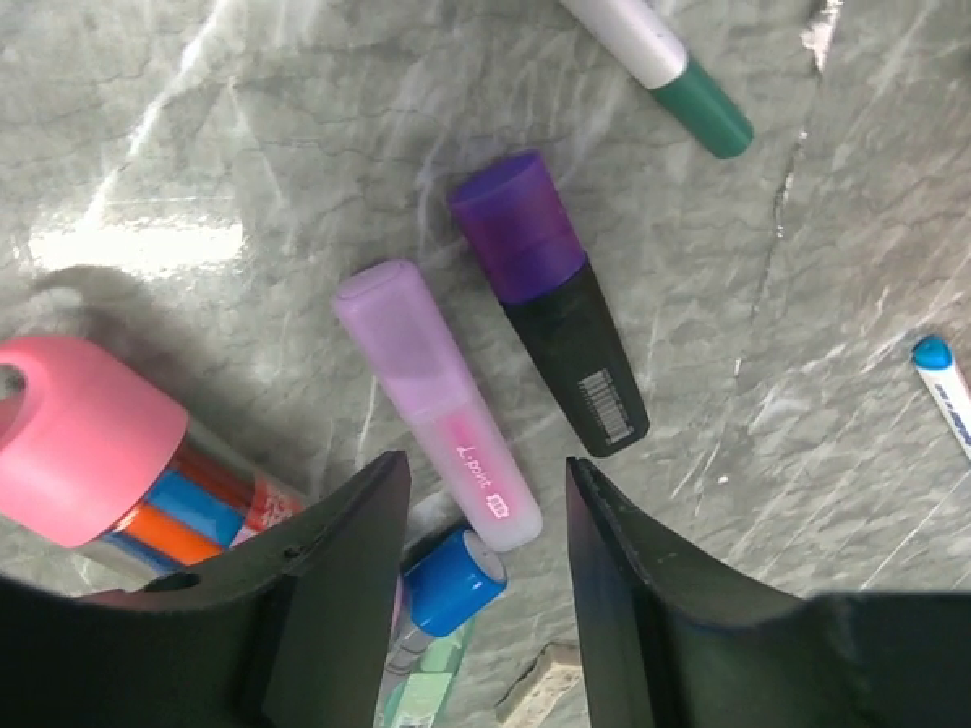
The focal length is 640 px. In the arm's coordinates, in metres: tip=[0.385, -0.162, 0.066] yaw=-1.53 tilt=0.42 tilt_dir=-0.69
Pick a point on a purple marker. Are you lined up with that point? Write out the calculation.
Purple marker: pixel (511, 218)
Where the gripper would land: (454, 387)
Offset right in the picture ≈ 0.016 m
Offset up in the picture ≈ 0.048 m
Picture right, in the arm's axes = (cos(yaw), sin(yaw)) = (cos(-1.53), sin(-1.53)) = (0.041, -0.999)
Picture up, in the arm's axes = (-sin(yaw), cos(yaw)) = (0.999, 0.041)
Move = offset right * picture right + offset up * picture up = 0.016 * (0.041, -0.999) + 0.048 * (0.999, 0.041) = (0.049, -0.014) m
Goal = tip + move = (0.385, -0.162) + (0.049, -0.014) = (0.434, -0.176) m
Distance to move = sqrt(0.049^2 + (-0.014)^2) = 0.051 m
Lined up (within 0.02 m)? 0.051 >= 0.02, so no
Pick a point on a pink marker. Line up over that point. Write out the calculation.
Pink marker: pixel (386, 307)
Where the gripper would land: (454, 387)
Offset right in the picture ≈ -0.017 m
Offset up in the picture ≈ 0.029 m
Picture right, in the arm's axes = (cos(yaw), sin(yaw)) = (cos(-1.53), sin(-1.53)) = (0.041, -0.999)
Picture up, in the arm's axes = (-sin(yaw), cos(yaw)) = (0.999, 0.041)
Move = offset right * picture right + offset up * picture up = -0.017 * (0.041, -0.999) + 0.029 * (0.999, 0.041) = (0.028, 0.018) m
Goal = tip + move = (0.385, -0.162) + (0.028, 0.018) = (0.413, -0.144) m
Distance to move = sqrt(0.028^2 + 0.018^2) = 0.033 m
Lined up before the move (within 0.02 m)? 0.033 >= 0.02, so no
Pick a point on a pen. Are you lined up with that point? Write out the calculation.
Pen: pixel (932, 357)
Where the gripper would land: (454, 387)
Offset right in the picture ≈ 0.186 m
Offset up in the picture ≈ -0.022 m (measured parallel to the ground, though from here the point appears above the landing spot)
Picture right, in the arm's axes = (cos(yaw), sin(yaw)) = (cos(-1.53), sin(-1.53)) = (0.041, -0.999)
Picture up, in the arm's axes = (-sin(yaw), cos(yaw)) = (0.999, 0.041)
Move = offset right * picture right + offset up * picture up = 0.186 * (0.041, -0.999) + (-0.022) * (0.999, 0.041) = (-0.014, -0.187) m
Goal = tip + move = (0.385, -0.162) + (-0.014, -0.187) = (0.371, -0.349) m
Distance to move = sqrt((-0.014)^2 + (-0.187)^2) = 0.188 m
Lined up (within 0.02 m)? 0.188 >= 0.02, so no
